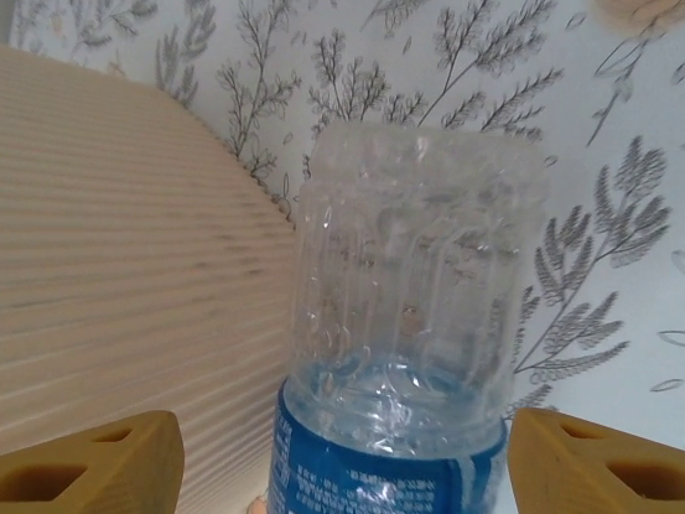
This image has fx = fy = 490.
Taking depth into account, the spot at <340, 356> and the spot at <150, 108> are 14 centimeters apart.
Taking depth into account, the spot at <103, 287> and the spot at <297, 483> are 7 centimeters apart.
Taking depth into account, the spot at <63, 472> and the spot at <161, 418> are 2 centimeters apart.
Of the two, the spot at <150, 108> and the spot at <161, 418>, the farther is the spot at <150, 108>.
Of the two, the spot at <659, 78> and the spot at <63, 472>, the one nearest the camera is the spot at <63, 472>.
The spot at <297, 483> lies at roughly 12 centimeters from the camera.
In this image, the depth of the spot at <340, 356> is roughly 12 centimeters.
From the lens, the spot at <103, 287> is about 12 centimeters away.
